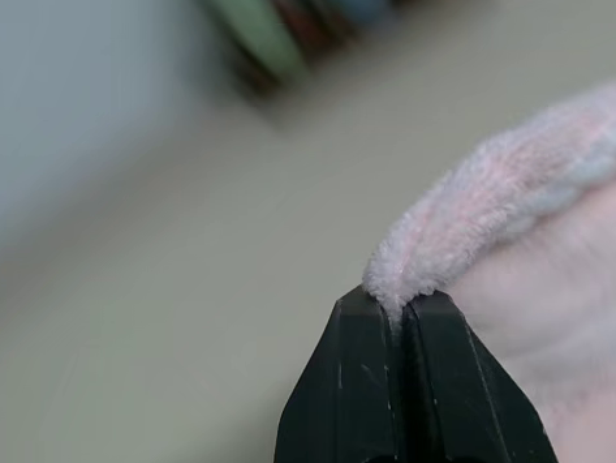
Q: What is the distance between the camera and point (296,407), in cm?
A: ~6.6 cm.
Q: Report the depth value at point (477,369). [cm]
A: ~6.8 cm.
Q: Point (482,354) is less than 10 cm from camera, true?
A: Yes.
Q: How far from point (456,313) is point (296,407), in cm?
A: ~2.9 cm.
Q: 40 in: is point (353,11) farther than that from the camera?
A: No.
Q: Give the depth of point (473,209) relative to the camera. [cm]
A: ~9.3 cm.
